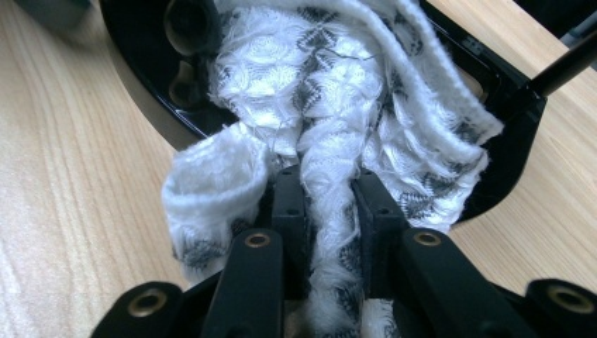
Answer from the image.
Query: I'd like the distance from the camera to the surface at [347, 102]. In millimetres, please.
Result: Somewhere near 95 mm.
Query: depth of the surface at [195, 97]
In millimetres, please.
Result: It's 97 mm away.
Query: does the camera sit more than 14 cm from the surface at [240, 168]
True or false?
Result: false
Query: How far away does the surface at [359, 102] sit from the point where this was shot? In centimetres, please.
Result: Depth: 9.6 cm.
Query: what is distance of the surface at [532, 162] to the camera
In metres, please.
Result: Its depth is about 0.200 m.
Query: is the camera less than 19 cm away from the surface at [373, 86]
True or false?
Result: true
